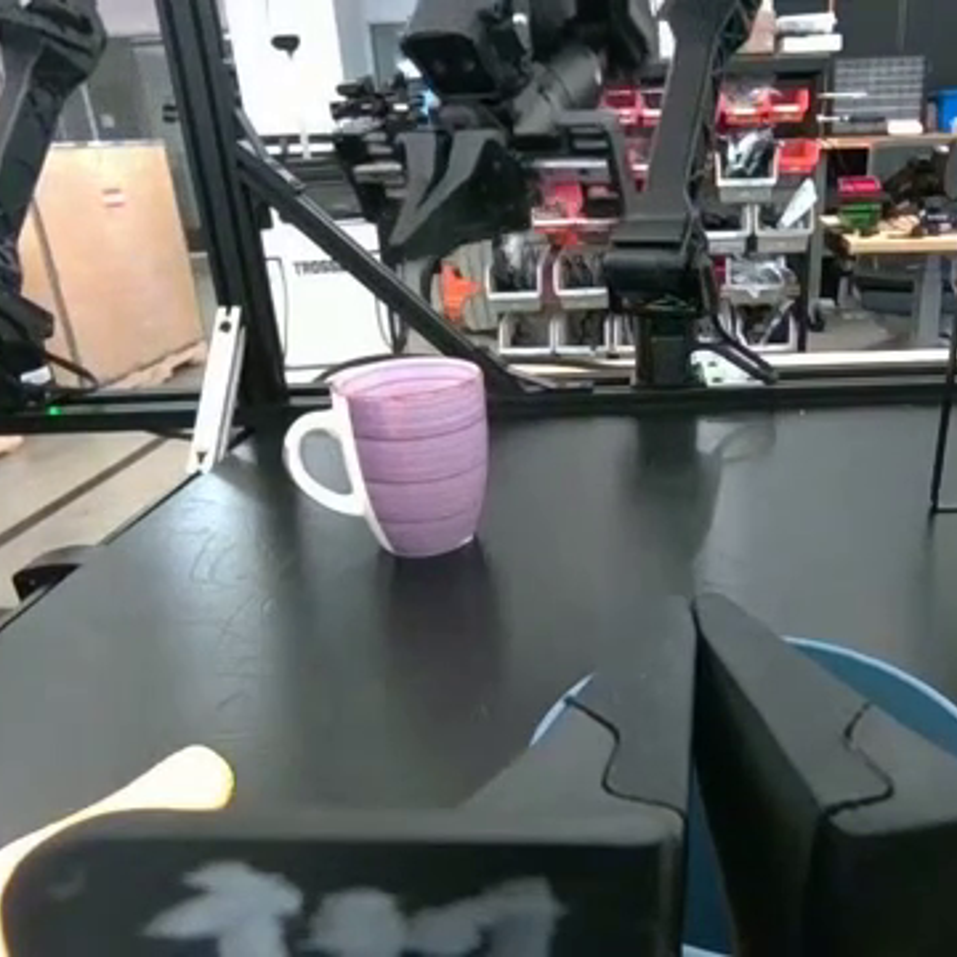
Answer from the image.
Question: In an image editor, if I drag the gripper horizontally until it overlaps the small handle at pixel 336,503, which direction, left or right, do I drag?
Answer: left

Question: Which of the blue cup at pixel 913,700 or the small handle at pixel 336,503 could the wrist camera touch with a longer straight move?
Answer: the small handle

Question: Suppose a haze effect is added that grows stronger toward the top of the picture; which of the small handle at pixel 336,503 or the blue cup at pixel 913,700 looks hazier?
Answer: the small handle

Question: To close the gap between the light purple mug at pixel 405,416 and the blue cup at pixel 913,700 by moving only the light purple mug at pixel 405,416, which way should the arm slide it in the image, left or right?
Answer: right

Question: If I tell you to grab whichever is farther right in the image, which do you take, the light purple mug at pixel 405,416 or the blue cup at pixel 913,700?
Answer: the blue cup

Question: Suppose a depth-based mist overlay is applied to the picture. Which of the small handle at pixel 336,503 or the blue cup at pixel 913,700 would be hidden more by the mist?
Answer: the small handle

